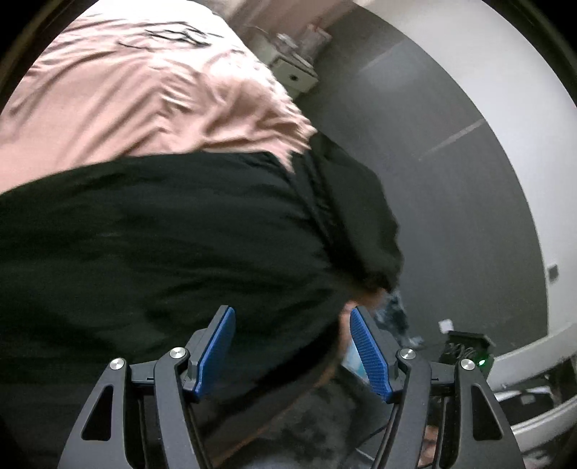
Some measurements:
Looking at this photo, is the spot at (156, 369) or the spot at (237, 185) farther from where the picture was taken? spot at (237, 185)
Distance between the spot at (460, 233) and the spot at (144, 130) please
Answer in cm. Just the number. 140.6
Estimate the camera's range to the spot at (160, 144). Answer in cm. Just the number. 23.4
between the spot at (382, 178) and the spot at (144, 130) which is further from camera spot at (382, 178)
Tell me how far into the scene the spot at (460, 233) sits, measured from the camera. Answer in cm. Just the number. 100.6
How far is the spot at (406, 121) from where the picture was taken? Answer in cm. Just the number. 102.1
